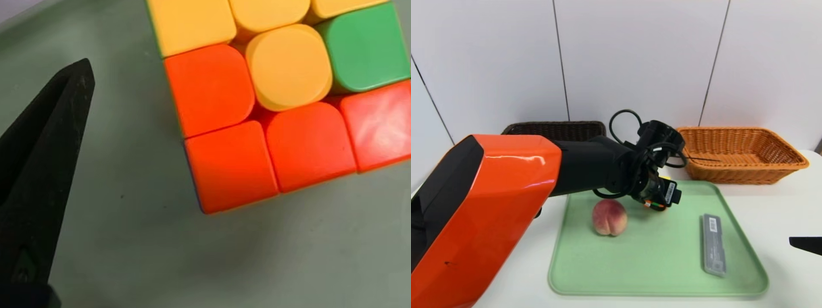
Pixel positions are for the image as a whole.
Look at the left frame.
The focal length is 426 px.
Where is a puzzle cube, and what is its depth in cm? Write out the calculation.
Location: (305, 141)
Edge pixels: (173, 98), (402, 38)
Apparent span = √((402 − 173)² + (98 − 38)²) = 237 px
Actual span ≈ 5.5 cm
Distance = focal length × actual span / apparent span = 426 × 5.5 / 237 = 9.9 cm
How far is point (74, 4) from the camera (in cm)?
15.1
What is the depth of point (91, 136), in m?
0.15
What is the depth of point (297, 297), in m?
0.15
